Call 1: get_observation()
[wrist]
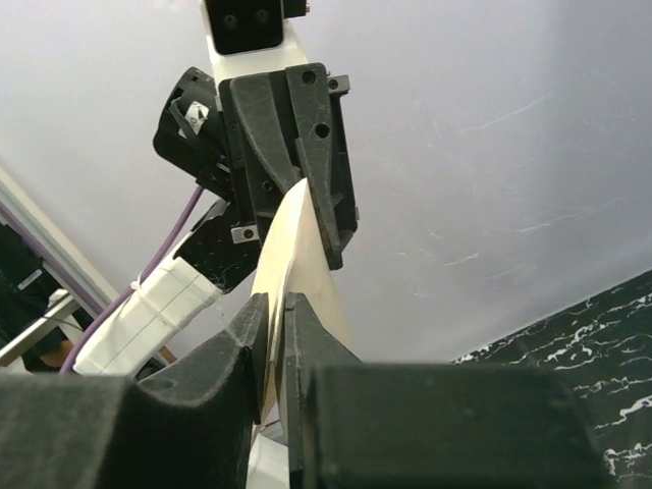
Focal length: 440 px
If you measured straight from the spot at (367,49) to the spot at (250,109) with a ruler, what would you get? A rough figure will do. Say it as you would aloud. Four hundred forty-two millimetres
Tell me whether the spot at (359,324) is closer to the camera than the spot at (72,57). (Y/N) N
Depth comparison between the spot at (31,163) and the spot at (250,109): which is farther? The spot at (31,163)
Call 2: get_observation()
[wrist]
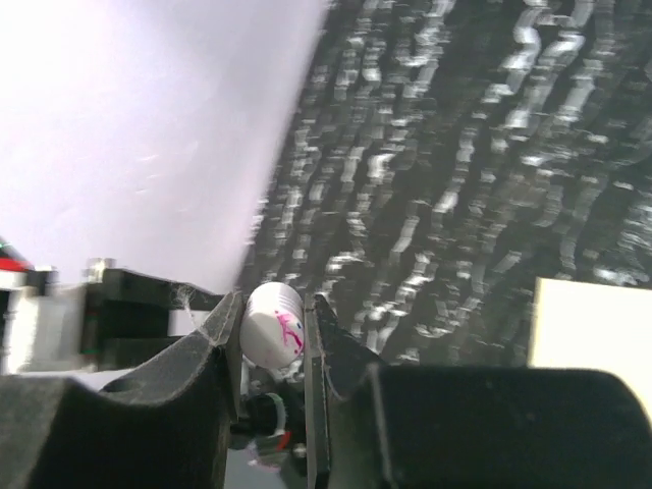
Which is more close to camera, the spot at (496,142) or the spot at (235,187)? The spot at (496,142)
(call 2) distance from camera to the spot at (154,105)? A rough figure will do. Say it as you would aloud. Six hundred ninety millimetres
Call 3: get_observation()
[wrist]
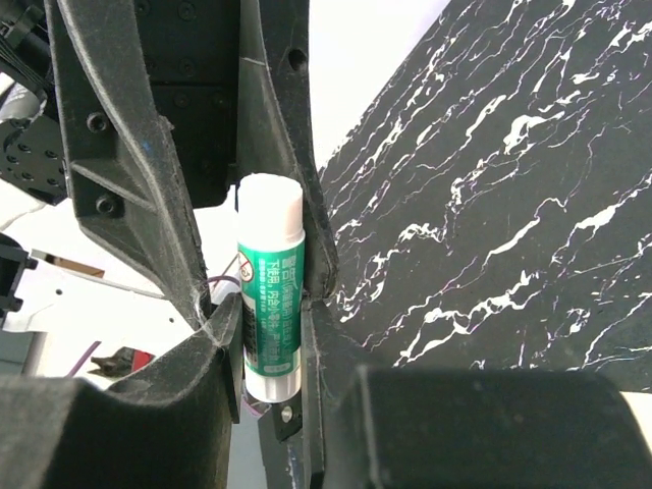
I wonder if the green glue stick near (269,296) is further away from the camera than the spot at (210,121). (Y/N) N
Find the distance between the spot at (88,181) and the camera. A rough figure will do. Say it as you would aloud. One hundred forty-nine millimetres
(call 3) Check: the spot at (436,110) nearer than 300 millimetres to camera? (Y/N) N
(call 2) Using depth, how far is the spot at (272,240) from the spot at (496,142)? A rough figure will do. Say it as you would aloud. Four hundred twenty-two millimetres
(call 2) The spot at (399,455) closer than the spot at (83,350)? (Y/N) Y
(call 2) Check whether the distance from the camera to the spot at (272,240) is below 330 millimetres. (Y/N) N
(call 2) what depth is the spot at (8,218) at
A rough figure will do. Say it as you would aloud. Six hundred thirty-four millimetres
